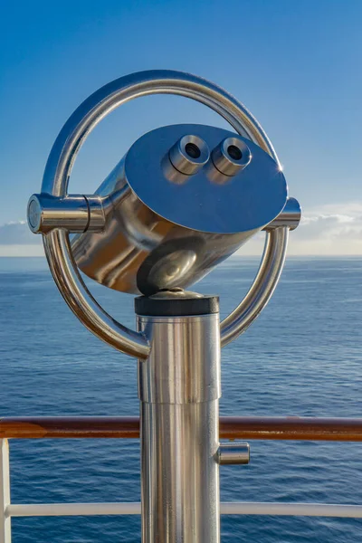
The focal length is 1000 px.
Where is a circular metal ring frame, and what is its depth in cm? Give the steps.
Pixel: (61, 187)
Endpoints: (142, 73), (147, 353)
Span in pixels = sqrt((147 - 142)^2 + (353 - 73)^2) = 280 px
Real span: about 51.0 cm
Distance = focal length * real span / span in pixels = 1000 * 51.0 / 280 = 182.1 cm
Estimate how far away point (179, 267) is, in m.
1.823
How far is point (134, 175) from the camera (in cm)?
168.9
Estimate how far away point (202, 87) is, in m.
1.942
